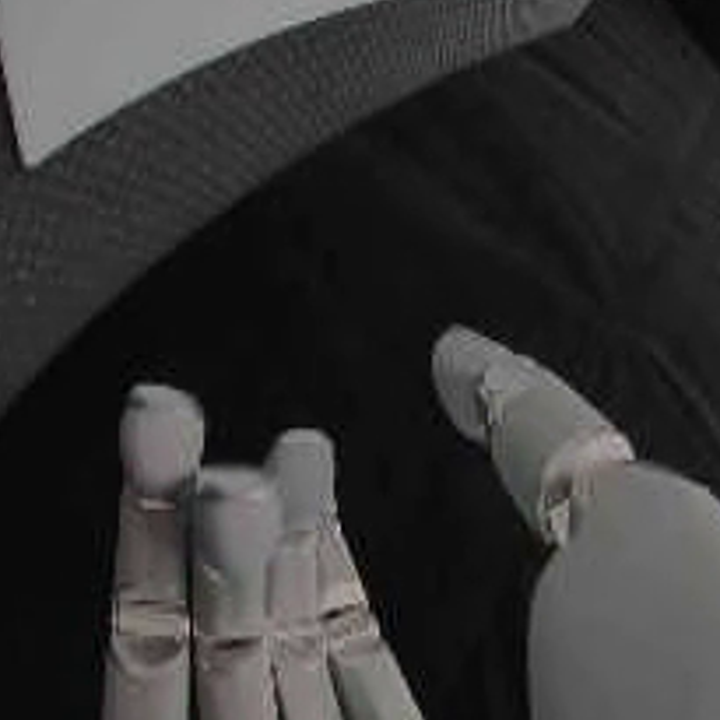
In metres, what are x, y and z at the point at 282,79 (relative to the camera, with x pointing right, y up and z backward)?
(-0.051, 0.141, -0.285)

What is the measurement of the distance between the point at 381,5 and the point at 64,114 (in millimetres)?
217

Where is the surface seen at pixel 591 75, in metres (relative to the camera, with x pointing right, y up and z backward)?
(0.734, 0.809, -1.410)

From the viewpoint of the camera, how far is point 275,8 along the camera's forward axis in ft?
0.77

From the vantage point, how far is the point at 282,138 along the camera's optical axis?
332 millimetres

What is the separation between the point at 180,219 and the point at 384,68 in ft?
0.64

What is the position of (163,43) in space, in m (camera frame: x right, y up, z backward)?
(-0.089, 0.114, -0.193)

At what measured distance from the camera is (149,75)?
19.8 cm

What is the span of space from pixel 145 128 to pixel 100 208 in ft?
0.13

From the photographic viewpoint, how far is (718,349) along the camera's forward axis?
1.05 meters

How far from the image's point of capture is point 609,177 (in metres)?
1.20

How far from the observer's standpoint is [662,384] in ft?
3.09

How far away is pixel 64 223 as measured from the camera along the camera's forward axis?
0.688 feet

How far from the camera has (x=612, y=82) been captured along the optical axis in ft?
4.74

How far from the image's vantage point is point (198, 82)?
22.9 cm

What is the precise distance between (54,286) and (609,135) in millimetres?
1493

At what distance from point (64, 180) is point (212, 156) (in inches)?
3.96
